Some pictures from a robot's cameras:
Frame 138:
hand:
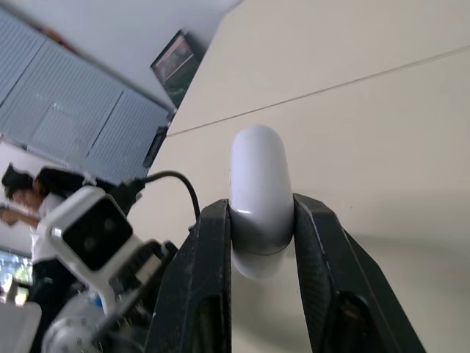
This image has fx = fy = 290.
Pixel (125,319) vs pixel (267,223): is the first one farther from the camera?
Yes
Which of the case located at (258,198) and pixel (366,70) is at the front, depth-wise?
The case located at (258,198) is in front.
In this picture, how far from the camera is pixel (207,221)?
That's 7.7 cm.
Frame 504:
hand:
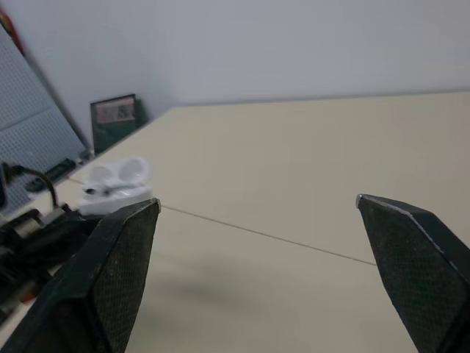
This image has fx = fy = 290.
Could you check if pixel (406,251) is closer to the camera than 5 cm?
No
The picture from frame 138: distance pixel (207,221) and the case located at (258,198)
Around 1.8 cm, point to point.
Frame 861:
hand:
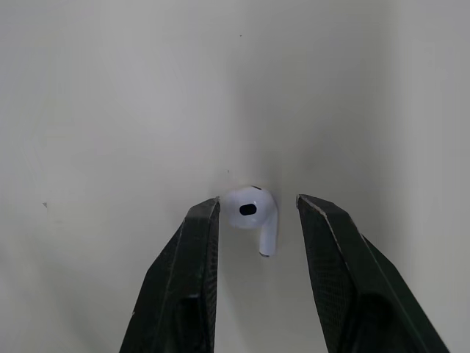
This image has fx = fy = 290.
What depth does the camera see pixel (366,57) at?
It's 10.0 cm away.
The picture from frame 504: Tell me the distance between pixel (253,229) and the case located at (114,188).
That's roughly 20.1 cm.
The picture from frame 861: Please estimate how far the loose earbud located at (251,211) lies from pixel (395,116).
Estimated: 6.7 cm.
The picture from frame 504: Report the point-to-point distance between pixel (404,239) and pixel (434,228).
About 0.8 cm apart.
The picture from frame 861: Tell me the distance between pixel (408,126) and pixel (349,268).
Looks like 7.5 cm.
